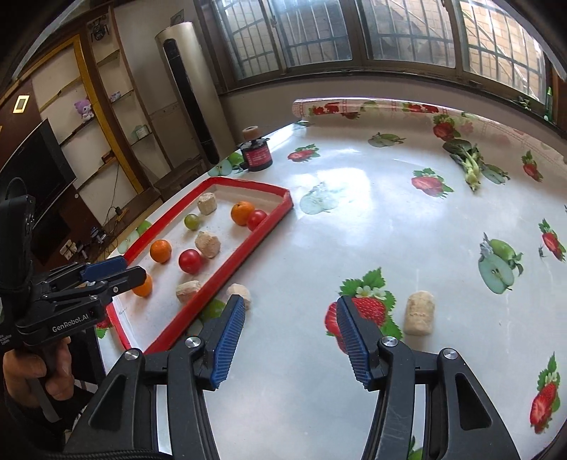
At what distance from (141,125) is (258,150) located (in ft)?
6.04

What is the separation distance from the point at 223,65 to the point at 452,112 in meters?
2.05

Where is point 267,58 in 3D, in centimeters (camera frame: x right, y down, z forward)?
(-19.1, -162.2, 138.7)

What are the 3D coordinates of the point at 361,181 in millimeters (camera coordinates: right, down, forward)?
(117, -101, 328)

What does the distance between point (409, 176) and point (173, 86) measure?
198.9 centimetres

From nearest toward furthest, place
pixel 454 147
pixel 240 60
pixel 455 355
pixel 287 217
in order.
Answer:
pixel 455 355, pixel 287 217, pixel 454 147, pixel 240 60

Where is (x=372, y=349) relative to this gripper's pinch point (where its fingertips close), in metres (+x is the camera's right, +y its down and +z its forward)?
(0.031, 0.004, -0.057)

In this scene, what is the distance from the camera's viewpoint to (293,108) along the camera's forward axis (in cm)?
51.7

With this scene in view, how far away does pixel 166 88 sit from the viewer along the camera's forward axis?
137.4 centimetres

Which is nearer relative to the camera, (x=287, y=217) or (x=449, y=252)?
(x=449, y=252)

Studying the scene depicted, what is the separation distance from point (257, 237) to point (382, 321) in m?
0.17

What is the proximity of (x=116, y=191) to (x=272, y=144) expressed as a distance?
6.186ft

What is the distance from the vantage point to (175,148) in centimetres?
175.3

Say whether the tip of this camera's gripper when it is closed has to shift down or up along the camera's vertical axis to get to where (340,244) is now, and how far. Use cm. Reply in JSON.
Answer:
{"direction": "up", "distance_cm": 3.6}

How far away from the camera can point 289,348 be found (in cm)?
18.1

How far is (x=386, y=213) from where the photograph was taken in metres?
0.27

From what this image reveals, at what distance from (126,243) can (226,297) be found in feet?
0.92

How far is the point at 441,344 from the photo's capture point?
143 mm

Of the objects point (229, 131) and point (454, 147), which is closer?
point (454, 147)

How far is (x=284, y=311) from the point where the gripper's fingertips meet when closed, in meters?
0.09

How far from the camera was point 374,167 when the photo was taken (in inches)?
13.79

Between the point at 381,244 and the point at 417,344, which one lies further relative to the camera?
the point at 381,244

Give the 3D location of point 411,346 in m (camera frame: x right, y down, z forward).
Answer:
(0.107, 0.089, 0.153)

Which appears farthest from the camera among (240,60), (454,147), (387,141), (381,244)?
(240,60)

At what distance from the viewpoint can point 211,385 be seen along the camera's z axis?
6.2 centimetres

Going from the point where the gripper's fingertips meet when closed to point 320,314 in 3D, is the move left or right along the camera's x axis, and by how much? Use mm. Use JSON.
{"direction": "right", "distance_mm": 28}

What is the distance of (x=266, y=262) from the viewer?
257mm
